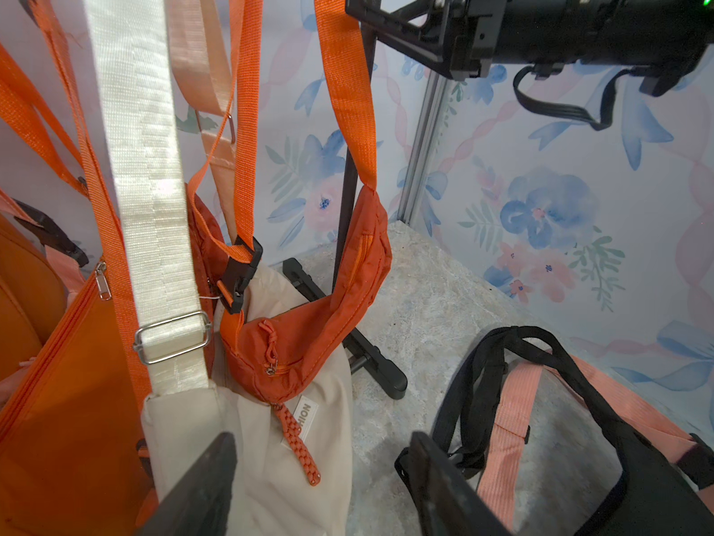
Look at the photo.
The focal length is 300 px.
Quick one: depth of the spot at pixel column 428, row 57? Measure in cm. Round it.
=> 21
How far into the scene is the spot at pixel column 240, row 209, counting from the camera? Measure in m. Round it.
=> 0.25
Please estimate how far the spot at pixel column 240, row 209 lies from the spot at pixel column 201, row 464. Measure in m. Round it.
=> 0.21
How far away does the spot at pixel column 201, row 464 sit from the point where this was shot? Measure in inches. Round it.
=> 3
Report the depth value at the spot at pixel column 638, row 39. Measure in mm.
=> 196
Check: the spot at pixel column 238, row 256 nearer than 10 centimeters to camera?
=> nope
